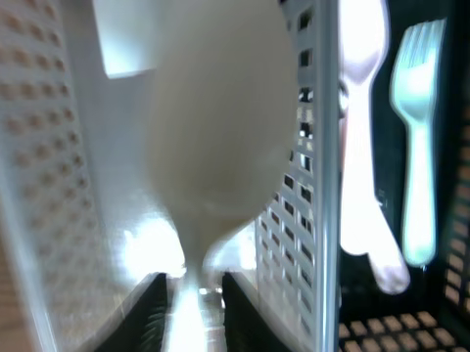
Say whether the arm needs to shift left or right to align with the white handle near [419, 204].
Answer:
right
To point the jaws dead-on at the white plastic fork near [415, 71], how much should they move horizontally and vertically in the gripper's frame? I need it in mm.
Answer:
right: 134, up: 46
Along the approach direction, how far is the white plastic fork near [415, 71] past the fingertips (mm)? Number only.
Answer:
124
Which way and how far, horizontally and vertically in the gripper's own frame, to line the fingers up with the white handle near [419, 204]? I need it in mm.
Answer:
right: 152, down: 36
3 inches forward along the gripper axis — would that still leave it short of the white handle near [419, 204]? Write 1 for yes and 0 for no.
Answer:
1
